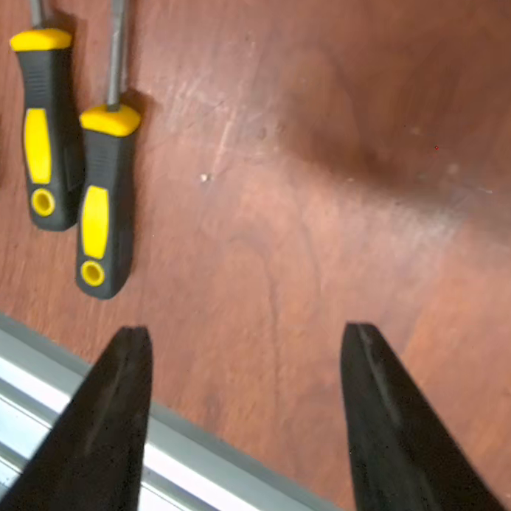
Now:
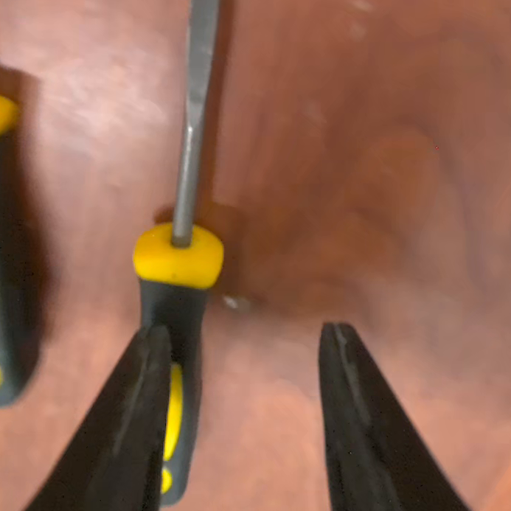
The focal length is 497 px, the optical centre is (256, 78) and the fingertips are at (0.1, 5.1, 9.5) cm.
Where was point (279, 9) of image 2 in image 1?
out of view
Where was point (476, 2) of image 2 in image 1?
out of view
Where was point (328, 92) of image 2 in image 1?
[257, 26]
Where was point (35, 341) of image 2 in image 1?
[79, 185]
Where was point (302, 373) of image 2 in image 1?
[253, 237]
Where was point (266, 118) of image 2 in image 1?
[219, 45]
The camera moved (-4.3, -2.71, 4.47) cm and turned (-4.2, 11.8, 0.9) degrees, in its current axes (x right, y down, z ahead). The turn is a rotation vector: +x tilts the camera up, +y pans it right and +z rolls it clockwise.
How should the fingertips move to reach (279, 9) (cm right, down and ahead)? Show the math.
Same point in image 1: out of view, so can't triangulate
Estimated depth ~ 9.0 cm
Right of the camera = (x - centre x) * depth / focal length = (279 - 256) * 9.0 / 497 = 0.4 cm
Down from the camera = (y - centre y) * depth / focal length = (9 - 78) * 9.0 / 497 = -1.2 cm
From the fingertips = (right, down, depth) - fingertips = (0.4, -1.2, 9.0) - (0.1, 5.1, 9.5) = (0.3, -6.3, -0.5) cm
Between the fingers? no
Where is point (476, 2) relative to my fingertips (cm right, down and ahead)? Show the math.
Same point in image 1: out of view, so can't triangulate
Estimated depth ~ 8.8 cm
Right of the camera = (x - centre x) * depth / focal length = (476 - 256) * 8.8 / 497 = 3.9 cm
Down from the camera = (y - centre y) * depth / focal length = (2 - 78) * 8.8 / 497 = -1.3 cm
From the fingertips = (right, down, depth) - fingertips = (3.9, -1.3, 8.8) - (0.1, 5.1, 9.5) = (3.8, -6.4, -0.7) cm
Between the fingers? no
